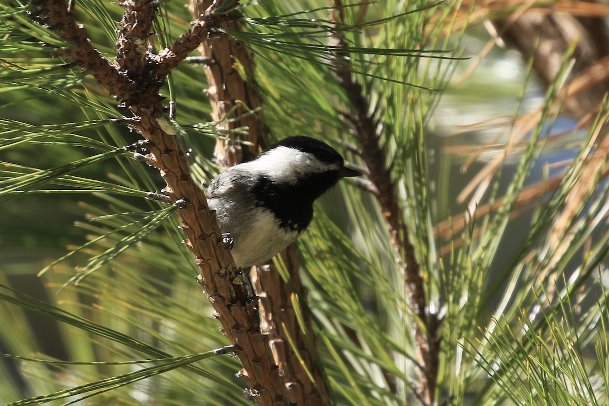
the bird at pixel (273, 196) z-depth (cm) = 36
